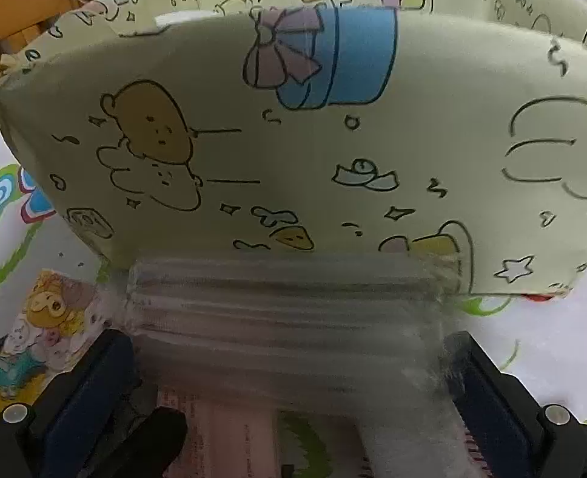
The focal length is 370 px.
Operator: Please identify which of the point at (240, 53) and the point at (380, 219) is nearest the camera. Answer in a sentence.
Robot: The point at (240, 53) is closest.
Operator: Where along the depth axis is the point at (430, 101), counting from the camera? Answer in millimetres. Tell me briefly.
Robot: 65 mm, roughly.
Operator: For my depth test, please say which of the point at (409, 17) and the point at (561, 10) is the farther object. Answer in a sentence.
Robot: That's the point at (561, 10).
